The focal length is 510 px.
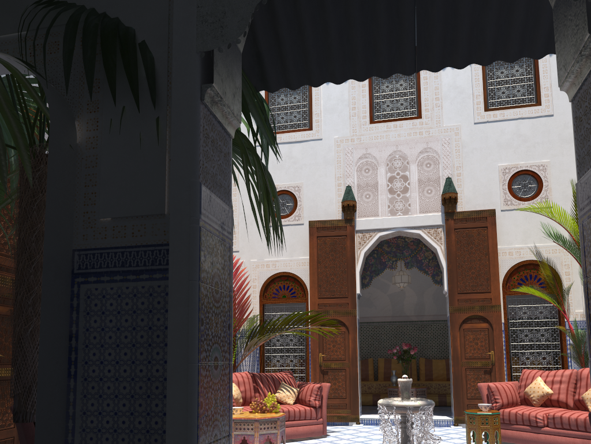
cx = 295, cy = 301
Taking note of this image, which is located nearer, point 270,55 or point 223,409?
point 223,409

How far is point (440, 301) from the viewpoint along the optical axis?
27.1ft

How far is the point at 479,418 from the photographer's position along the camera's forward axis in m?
4.37

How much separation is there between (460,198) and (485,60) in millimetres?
3974

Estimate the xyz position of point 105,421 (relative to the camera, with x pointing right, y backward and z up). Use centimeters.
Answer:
(-65, -174, -41)

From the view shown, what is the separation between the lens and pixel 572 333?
4.98m

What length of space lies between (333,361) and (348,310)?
653 millimetres

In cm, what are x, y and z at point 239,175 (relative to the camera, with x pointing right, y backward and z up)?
(-74, -676, 169)

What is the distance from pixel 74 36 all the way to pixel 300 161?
4.94 meters

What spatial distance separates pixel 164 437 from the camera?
169cm

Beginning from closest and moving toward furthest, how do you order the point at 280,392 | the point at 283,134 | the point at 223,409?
the point at 223,409 → the point at 280,392 → the point at 283,134

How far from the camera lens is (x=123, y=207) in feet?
5.93

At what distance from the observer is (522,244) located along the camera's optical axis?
19.4 feet

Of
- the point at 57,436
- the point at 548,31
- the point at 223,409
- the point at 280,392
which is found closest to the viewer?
the point at 223,409

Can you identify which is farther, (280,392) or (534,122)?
(534,122)

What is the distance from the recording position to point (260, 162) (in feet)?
6.09

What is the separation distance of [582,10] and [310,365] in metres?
5.22

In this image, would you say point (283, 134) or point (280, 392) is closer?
point (280, 392)

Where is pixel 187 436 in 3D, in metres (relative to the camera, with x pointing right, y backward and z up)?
(-0.29, -1.37, -0.36)

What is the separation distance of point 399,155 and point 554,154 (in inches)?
70.2

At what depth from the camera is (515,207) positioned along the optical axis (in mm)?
5958

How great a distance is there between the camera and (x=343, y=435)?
5.35m

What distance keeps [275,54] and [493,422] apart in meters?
3.46
